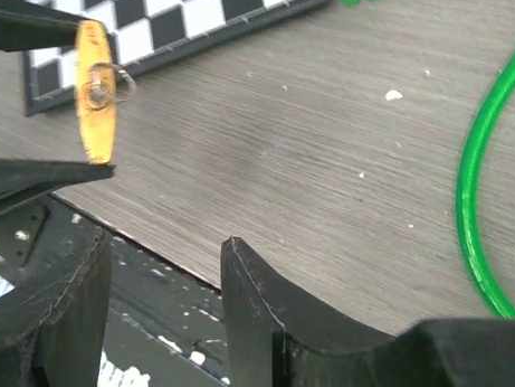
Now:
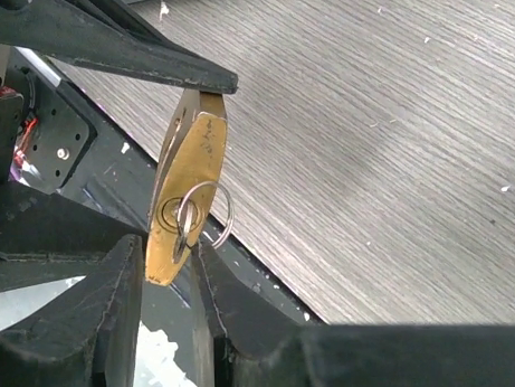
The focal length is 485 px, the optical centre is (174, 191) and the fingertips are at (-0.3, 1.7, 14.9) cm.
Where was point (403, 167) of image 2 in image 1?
[292, 177]
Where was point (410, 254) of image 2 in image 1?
[313, 240]
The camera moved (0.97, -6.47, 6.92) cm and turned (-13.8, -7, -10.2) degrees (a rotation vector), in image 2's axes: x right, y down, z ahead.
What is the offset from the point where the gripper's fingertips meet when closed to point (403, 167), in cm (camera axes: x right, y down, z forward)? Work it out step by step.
In image 1: (292, 177)
Lens distortion: small
Without the rotation = (292, 177) rotated by (13.8, 7, 10.2) degrees = (373, 83)
Parallax in y = 83 - 167 = -84 px
Pixels from centre = 83 - 191 = -108 px
Depth = (focal length * move down - pixels from centre * move ahead) / parallax = (485 * (-6.47) - (-108) * 6.92) / (-84) = (-3137.95 - (-747.36)) / (-84) = -2390.59 / (-84) = 28.5 cm
Right of the camera ~ 13.6 cm
Down from the camera ~ -1.5 cm
From the fingertips = (right, down, depth) - fingertips = (13.6, -1.5, 28.5) - (-0.3, 1.7, 14.9) = (13.9, -3.2, 13.6) cm
If I closed now, would that point be between the fingertips? no
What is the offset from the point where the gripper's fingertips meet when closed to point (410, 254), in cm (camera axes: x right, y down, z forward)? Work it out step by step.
In image 1: (313, 240)
Lens distortion: small
Without the rotation = (313, 240) rotated by (13.8, 7, 10.2) degrees = (379, 153)
Parallax in y = 153 - 254 = -101 px
Pixels from centre = 153 - 191 = -38 px
Depth = (focal length * move down - pixels from centre * move ahead) / parallax = (485 * (-6.47) - (-38) * 6.92) / (-101) = (-3137.95 - (-262.96)) / (-101) = -2874.99 / (-101) = 28.5 cm
Right of the camera = (x - centre x) * depth / focal length = (410 - 174) * 28.5 / 485 = 13.9 cm
Down from the camera = (y - centre y) * depth / focal length = (254 - 191) * 28.5 / 485 = 3.7 cm
From the fingertips = (right, down, depth) - fingertips = (13.9, 3.7, 28.5) - (-0.3, 1.7, 14.9) = (14.2, 2.0, 13.6) cm
If I closed now, would that point be between the fingertips? no
